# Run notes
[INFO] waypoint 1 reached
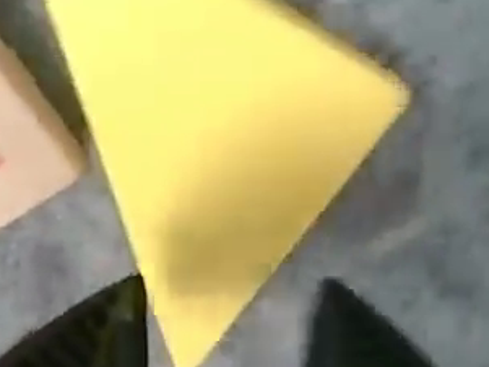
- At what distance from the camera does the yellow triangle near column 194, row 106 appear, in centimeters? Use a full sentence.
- In this image, the depth of the yellow triangle near column 194, row 106 is roughly 11.5 centimetres.
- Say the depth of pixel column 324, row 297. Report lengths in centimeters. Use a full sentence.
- The depth of pixel column 324, row 297 is 12.2 centimetres.
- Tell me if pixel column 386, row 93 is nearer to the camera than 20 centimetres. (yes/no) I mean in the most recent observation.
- yes
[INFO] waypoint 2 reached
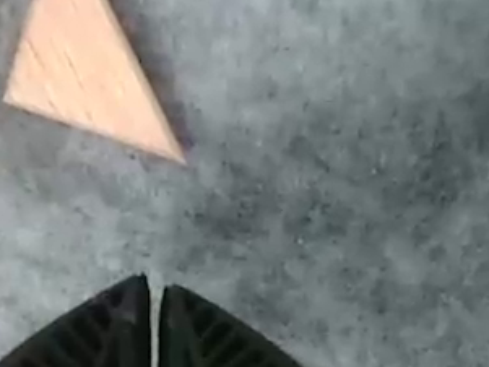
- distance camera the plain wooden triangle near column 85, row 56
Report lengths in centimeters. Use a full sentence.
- The depth of the plain wooden triangle near column 85, row 56 is 13.0 centimetres.
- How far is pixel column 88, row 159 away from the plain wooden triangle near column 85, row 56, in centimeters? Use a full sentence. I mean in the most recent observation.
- A string stretched from pixel column 88, row 159 to the plain wooden triangle near column 85, row 56 would measure 2.0 centimetres.
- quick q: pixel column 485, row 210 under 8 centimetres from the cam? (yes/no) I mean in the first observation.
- no
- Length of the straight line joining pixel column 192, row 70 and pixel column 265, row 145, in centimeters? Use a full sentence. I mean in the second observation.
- A string stretched from pixel column 192, row 70 to pixel column 265, row 145 would measure 2.0 centimetres.
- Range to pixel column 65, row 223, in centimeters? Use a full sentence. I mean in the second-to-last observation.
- Looking through the camera, pixel column 65, row 223 is about 13.5 centimetres away.
